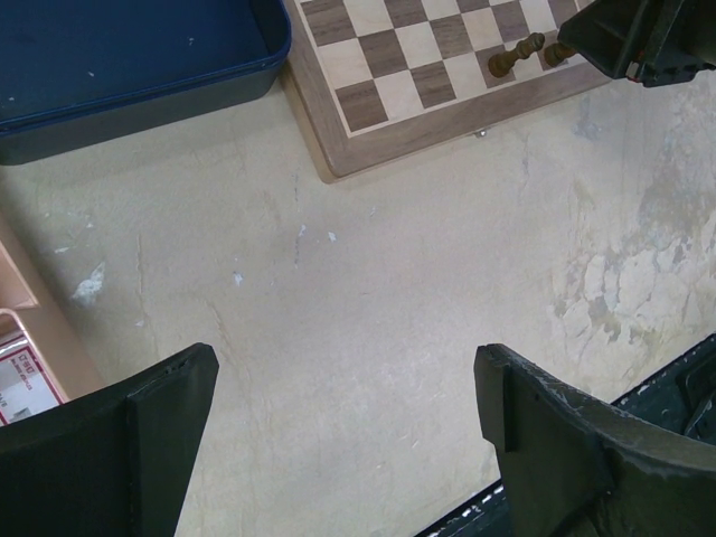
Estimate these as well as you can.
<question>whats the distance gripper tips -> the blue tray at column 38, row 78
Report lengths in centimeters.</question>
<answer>26.3 centimeters</answer>
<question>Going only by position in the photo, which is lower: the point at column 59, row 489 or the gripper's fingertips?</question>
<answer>The point at column 59, row 489</answer>
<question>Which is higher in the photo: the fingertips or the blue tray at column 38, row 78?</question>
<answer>The blue tray at column 38, row 78</answer>
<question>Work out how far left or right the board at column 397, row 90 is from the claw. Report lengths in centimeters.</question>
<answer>Right: 2.3 centimeters</answer>
